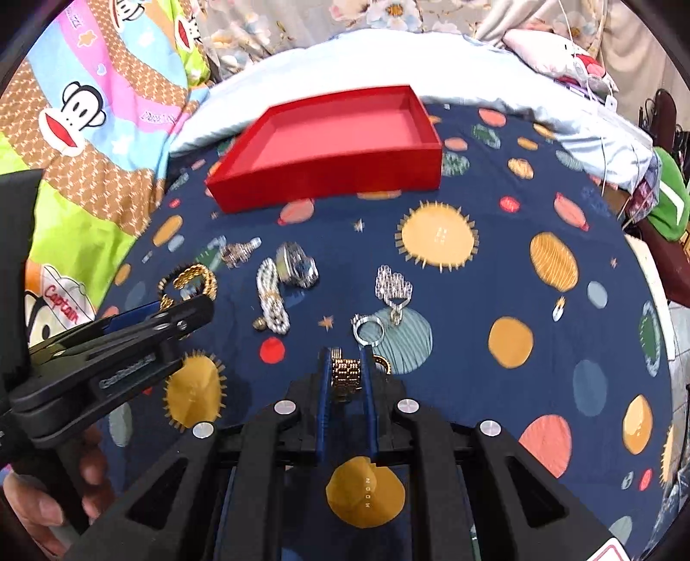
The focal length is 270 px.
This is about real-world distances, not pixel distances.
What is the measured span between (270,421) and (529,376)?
0.159 meters

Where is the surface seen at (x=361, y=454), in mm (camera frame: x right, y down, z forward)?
(9, 97, 137)

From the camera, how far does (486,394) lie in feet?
0.460

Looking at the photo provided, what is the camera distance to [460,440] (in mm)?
64

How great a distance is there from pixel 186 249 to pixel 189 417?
191mm

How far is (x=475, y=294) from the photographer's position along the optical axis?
0.579 ft

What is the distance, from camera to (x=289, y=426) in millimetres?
70

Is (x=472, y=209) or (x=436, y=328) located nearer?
(x=436, y=328)

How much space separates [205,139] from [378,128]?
343 millimetres

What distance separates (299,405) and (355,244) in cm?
16.3

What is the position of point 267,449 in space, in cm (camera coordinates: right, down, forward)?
(-2.0, 4.0, 5.7)

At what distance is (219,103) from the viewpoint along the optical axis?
1.687 ft

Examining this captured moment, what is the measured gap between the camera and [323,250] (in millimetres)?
224

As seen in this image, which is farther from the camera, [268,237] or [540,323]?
[268,237]

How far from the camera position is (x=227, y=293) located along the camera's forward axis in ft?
0.720

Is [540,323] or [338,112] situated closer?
[540,323]

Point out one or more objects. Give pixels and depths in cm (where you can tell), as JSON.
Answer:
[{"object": "silver crystal pendant", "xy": [393, 285], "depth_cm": 19.4}, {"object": "silver ring", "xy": [368, 330]}, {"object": "gold link band", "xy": [346, 373]}]

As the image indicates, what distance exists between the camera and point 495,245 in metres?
0.195
